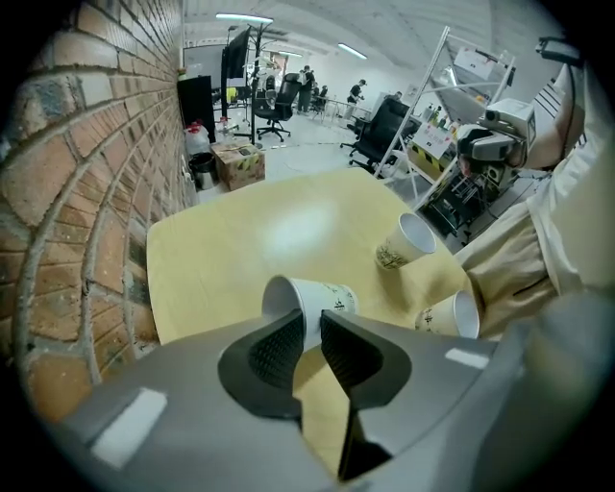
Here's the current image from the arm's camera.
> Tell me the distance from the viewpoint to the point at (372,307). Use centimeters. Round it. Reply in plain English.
Somewhere near 21 centimeters.
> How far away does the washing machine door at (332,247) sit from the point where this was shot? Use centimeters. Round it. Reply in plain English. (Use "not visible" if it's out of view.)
not visible
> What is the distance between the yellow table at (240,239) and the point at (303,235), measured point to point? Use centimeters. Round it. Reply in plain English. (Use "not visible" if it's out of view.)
About 11 centimeters apart.
